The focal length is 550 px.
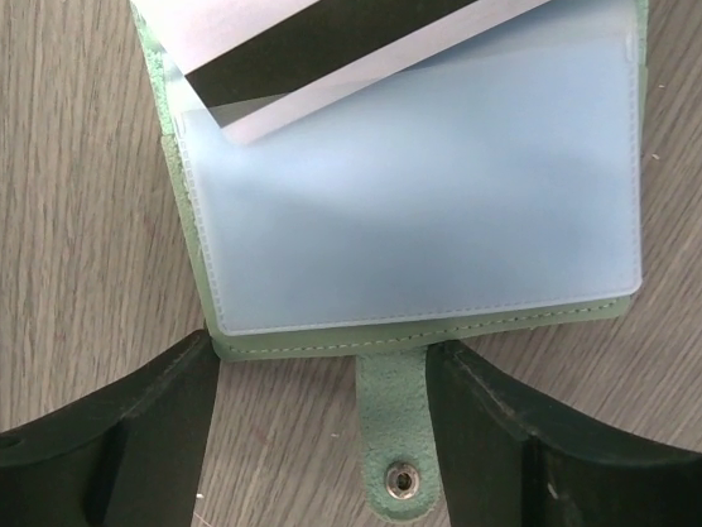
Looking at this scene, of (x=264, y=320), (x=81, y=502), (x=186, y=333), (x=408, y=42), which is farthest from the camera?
(x=186, y=333)

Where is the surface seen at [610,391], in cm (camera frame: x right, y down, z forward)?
(7.4, 3.6, 15.7)

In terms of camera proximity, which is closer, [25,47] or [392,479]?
[25,47]

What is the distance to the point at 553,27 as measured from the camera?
0.10 metres

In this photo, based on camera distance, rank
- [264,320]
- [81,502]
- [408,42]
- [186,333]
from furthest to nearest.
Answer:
[186,333] → [264,320] → [408,42] → [81,502]

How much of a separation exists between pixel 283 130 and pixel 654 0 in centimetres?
8.0

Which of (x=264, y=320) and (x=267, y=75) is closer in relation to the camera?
(x=267, y=75)

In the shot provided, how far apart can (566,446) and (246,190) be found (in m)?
0.08

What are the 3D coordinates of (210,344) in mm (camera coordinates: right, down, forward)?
(-36, 20, 136)

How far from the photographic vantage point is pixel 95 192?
13.2 centimetres

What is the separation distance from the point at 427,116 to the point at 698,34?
0.06 meters

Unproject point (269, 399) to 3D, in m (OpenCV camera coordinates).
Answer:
(-0.024, 0.040, 0.159)

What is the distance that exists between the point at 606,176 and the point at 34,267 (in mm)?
140

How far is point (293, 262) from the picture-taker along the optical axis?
0.398 feet

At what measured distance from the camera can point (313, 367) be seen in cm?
15.4

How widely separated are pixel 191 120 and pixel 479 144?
5.8 cm

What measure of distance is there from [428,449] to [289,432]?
0.04m

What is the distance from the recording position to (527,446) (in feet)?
0.24

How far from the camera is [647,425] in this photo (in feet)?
0.53

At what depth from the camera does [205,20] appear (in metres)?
0.10

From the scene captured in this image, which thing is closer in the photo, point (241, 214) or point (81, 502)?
point (81, 502)

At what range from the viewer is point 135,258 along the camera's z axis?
14.0 centimetres

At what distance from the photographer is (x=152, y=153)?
128mm
